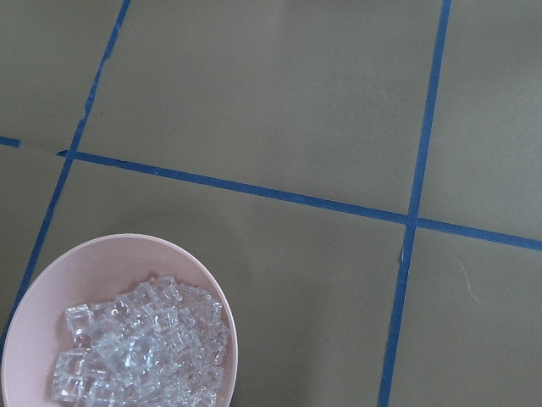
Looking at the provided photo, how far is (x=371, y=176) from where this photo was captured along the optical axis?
1.405 ft

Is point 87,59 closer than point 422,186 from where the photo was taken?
No

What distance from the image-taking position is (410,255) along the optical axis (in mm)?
405

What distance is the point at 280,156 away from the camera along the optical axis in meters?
0.445

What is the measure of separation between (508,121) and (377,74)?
0.151m

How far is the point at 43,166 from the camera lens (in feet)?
1.555

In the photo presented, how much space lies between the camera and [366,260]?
0.409m

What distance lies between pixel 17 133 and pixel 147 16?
0.727ft

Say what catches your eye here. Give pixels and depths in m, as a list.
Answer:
- ice (140, 348): 0.363 m

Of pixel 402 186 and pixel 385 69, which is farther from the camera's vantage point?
pixel 385 69

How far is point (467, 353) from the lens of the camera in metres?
0.379

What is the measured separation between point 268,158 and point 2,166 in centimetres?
33.0

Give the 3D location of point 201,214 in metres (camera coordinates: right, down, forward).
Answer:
(-0.080, 0.013, 0.439)

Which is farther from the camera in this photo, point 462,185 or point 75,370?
point 462,185

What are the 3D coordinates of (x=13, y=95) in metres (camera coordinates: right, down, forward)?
(-0.332, -0.137, 0.502)

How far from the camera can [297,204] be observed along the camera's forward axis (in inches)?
16.92

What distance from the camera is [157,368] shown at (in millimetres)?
360

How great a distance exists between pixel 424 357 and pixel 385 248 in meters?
0.111
